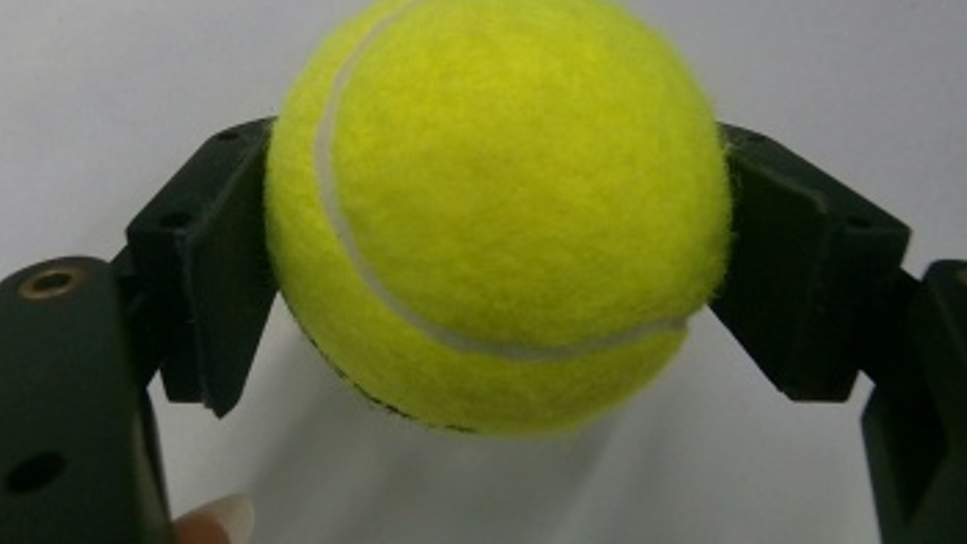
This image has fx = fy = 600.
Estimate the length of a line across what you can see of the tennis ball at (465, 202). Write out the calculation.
Actual size ~ 6.8 cm
Opposite edges: (266, 202), (728, 202)
Size in the image = 728 - 266 = 462 px
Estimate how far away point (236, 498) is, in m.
0.121
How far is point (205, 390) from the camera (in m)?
0.081
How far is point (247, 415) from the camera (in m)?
0.127
